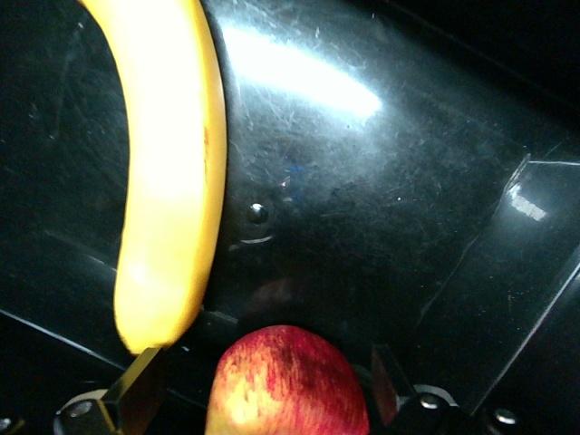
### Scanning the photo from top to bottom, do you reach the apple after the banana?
yes

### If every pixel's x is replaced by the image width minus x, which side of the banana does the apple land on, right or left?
left

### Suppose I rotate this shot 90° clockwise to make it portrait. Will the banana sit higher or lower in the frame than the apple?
higher

